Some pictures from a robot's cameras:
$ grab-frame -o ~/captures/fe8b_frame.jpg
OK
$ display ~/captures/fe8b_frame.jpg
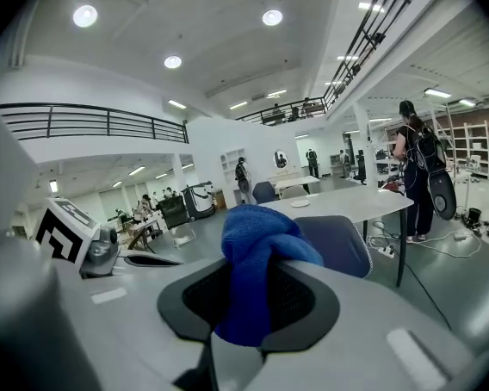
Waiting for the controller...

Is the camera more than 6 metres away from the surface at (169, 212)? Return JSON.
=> {"estimate": false}
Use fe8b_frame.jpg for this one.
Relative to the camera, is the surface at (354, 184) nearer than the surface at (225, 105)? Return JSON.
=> {"estimate": true}
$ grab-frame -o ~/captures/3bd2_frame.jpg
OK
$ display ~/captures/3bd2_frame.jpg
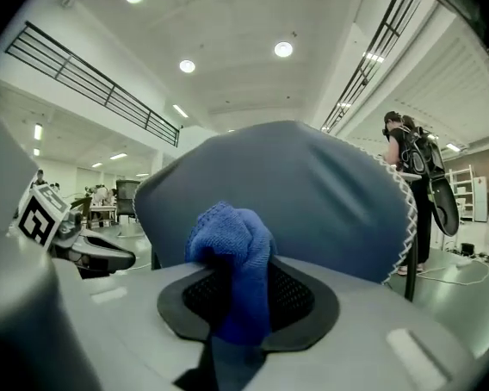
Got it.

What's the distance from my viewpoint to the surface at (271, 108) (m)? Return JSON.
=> {"estimate_m": 6.26}
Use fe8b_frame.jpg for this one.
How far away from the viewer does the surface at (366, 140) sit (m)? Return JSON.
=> {"estimate_m": 2.37}
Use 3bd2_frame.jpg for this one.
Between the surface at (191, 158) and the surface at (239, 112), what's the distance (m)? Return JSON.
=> {"estimate_m": 7.99}
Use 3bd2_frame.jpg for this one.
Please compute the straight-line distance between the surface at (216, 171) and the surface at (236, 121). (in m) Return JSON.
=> {"estimate_m": 8.63}
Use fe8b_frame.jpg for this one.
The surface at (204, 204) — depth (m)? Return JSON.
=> {"estimate_m": 3.96}
